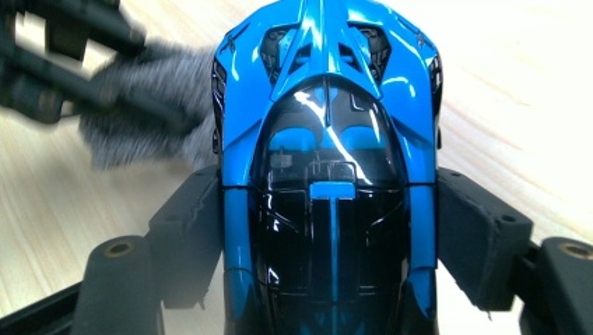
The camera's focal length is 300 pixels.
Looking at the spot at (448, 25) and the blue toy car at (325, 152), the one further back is the spot at (448, 25).
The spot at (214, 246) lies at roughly 7.8 centimetres from the camera.
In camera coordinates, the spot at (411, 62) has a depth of 7.7 centimetres.
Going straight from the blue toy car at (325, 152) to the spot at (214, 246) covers 3.7 centimetres.
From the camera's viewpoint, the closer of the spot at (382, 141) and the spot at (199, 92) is the spot at (382, 141).
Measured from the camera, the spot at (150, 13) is 30.0 centimetres away.
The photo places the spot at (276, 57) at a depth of 7.9 centimetres.
